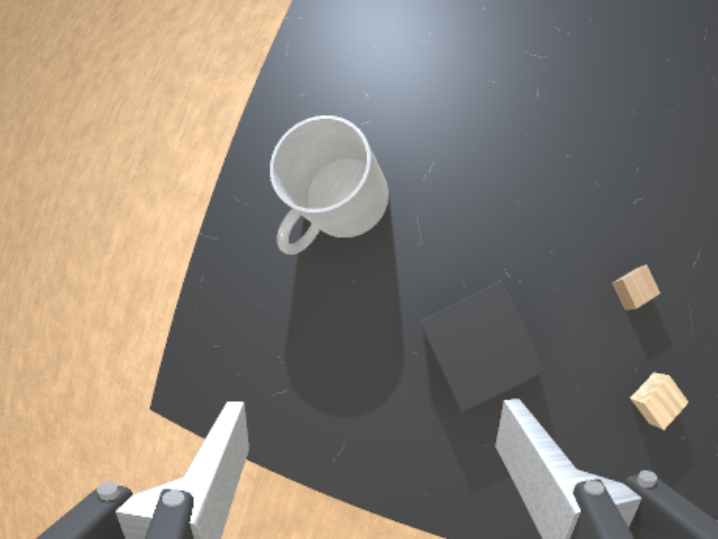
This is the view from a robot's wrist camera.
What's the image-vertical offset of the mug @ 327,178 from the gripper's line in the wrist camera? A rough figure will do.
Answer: up by 7 cm
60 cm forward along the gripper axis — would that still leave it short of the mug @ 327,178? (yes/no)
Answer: no
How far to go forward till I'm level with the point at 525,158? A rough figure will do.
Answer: 32 cm
